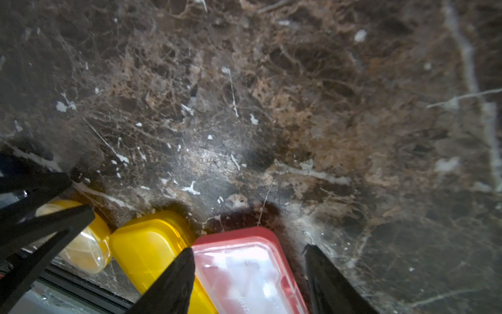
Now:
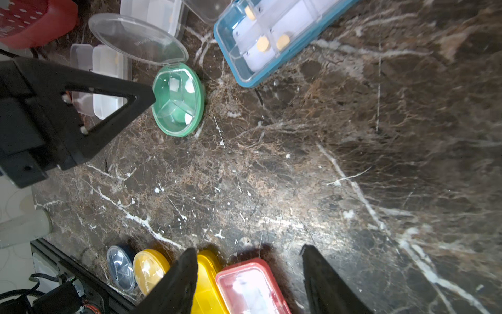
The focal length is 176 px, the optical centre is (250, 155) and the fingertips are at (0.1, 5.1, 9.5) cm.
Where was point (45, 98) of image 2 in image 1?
out of view
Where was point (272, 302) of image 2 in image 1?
[280, 287]
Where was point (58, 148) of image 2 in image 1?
out of view
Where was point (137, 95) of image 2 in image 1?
out of view
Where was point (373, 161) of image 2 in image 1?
out of view
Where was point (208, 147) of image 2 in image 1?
[165, 6]
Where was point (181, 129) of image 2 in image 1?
out of view
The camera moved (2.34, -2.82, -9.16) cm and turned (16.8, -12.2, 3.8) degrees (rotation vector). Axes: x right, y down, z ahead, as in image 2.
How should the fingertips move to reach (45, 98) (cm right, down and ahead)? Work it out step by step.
Same point in image 1: out of view, so can't triangulate
Estimated depth ≈ 11.2 cm
Right of the camera ≈ -13.1 cm
Down from the camera ≈ -3.4 cm
Offset = (right, down, depth) - fingertips = (-13.1, -3.4, 11.2) - (0.1, 5.1, 9.5) = (-13.2, -8.5, 1.7) cm
Between the fingers? no
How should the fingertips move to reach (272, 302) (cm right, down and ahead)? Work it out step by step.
Same point in image 1: (280, 287)
Lens distortion: small
Without the rotation = (280, 287) rotated by (-16.8, 12.2, -3.8) degrees = (356, 408)
Parallax in y = 408 - 302 = 106 px
Pixels from centre = 408 - 155 = 253 px
Depth = (focal length · move down - pixels from centre · move ahead) / parallax = (176 · (-2.82) - 253 · (-9.16)) / 106 = (-496.32 - (-2317.48)) / 106 = 1821.16 / 106 = 17.2 cm
Right of the camera ≈ 2.2 cm
Down from the camera ≈ 13.3 cm
Offset = (right, down, depth) - fingertips = (2.2, 13.3, 17.2) - (0.1, 5.1, 9.5) = (2.1, 8.2, 7.7) cm
Between the fingers? no
